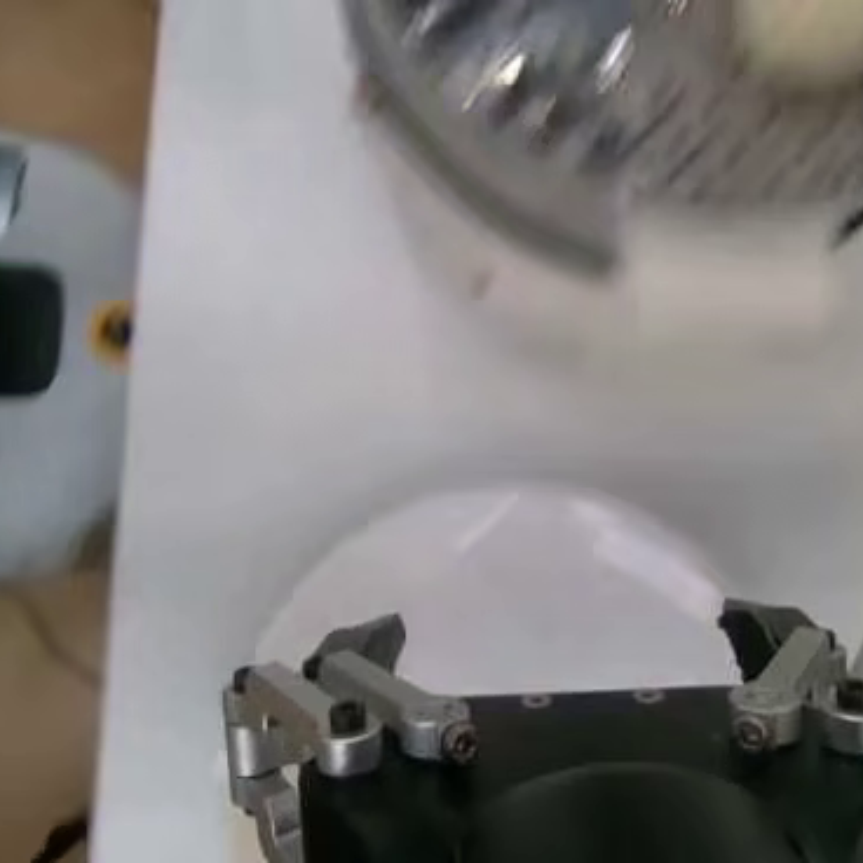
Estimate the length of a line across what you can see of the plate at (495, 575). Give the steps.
Physical span: about 24.5 cm
Edge pixels: (289, 598), (714, 583)
Apparent span = sqrt((714 - 289)^2 + (598 - 583)^2) = 425 px
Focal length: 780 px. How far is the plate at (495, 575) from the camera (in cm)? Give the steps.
Depth = focal length * physical span / apparent span = 780 * 24.5 / 425 = 45.0 cm
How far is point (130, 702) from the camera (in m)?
0.423
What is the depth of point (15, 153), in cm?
100.0
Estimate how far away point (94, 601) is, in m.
1.153
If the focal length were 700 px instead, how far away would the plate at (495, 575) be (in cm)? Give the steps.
Depth = focal length * physical span / apparent span = 700 * 24.5 / 425 = 40.4 cm
